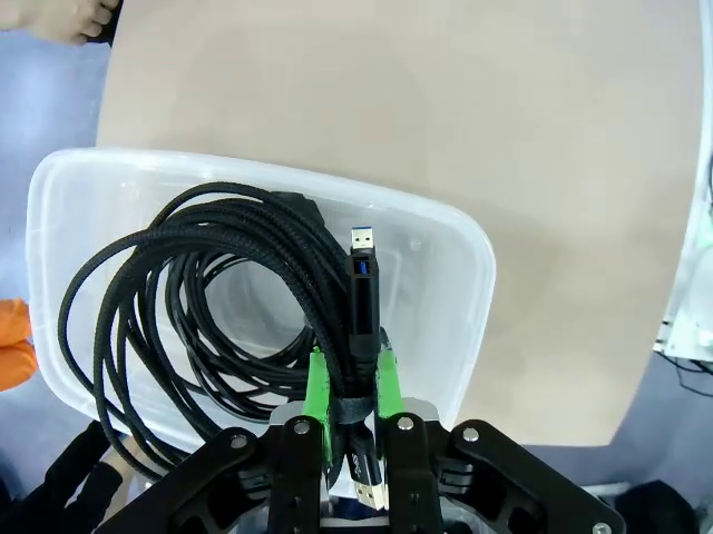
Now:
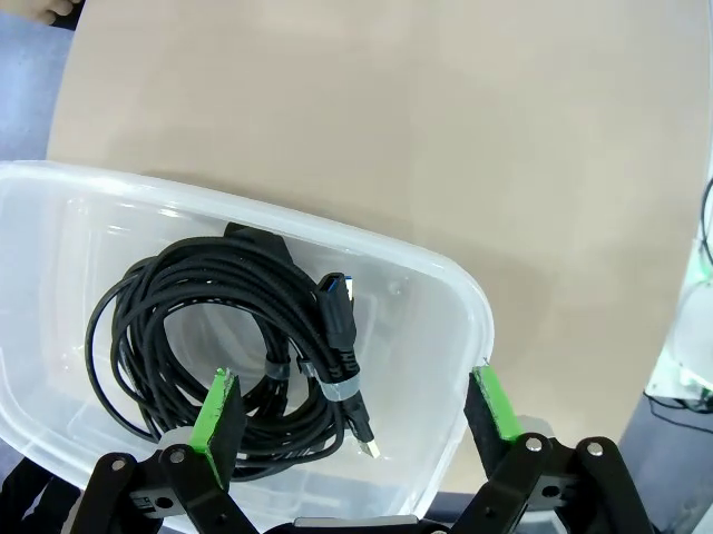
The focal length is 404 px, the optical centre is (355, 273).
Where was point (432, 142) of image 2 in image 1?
[443, 117]
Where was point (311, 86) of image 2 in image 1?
[334, 73]
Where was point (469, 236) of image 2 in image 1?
[480, 198]
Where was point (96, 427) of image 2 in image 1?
[148, 385]
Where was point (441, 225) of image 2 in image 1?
[455, 189]
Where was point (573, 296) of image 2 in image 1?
[579, 251]
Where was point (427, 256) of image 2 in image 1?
[436, 206]
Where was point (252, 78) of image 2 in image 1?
[282, 69]
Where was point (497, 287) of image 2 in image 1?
[508, 243]
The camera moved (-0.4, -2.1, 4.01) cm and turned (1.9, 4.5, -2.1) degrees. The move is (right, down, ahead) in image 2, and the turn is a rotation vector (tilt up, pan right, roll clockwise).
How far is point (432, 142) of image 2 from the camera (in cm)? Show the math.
In image 1: (443, 117)
Lens distortion: too large to triangulate
Depth by eye ≈ 27.5 cm
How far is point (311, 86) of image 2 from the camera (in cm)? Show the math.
In image 1: (334, 73)
Lens distortion: too large to triangulate
Depth by eye ≈ 26.6 cm
